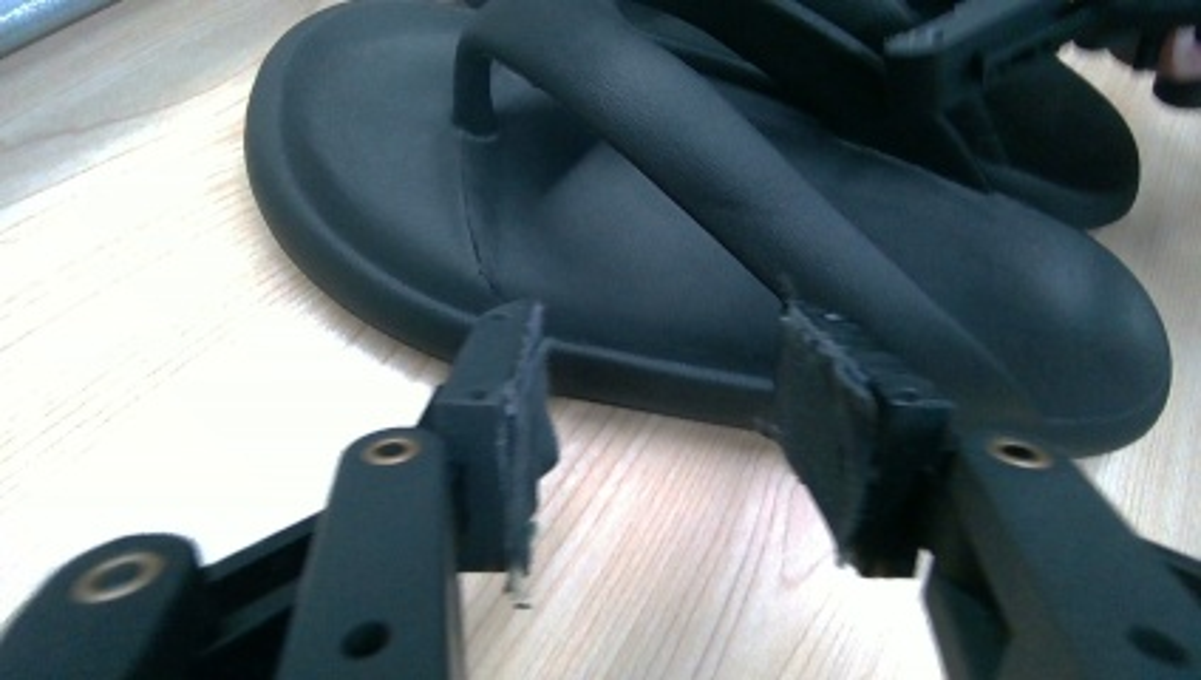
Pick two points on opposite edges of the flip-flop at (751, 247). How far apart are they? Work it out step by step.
Real size ~ 27.5 cm
Edge pixels: (254, 97), (1167, 373)
Apparent size = sqrt((1167 - 254)**2 + (373 - 97)**2) = 954 px
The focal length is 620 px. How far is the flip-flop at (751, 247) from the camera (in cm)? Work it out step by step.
Distance = focal length * real size / apparent size = 620 * 27.5 / 954 = 17.9 cm
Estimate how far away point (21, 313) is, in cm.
14.0
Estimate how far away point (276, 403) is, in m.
0.15
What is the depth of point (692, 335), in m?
0.16
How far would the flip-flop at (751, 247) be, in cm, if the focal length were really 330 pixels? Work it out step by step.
Distance = focal length * real size / apparent size = 330 * 27.5 / 954 = 9.5 cm
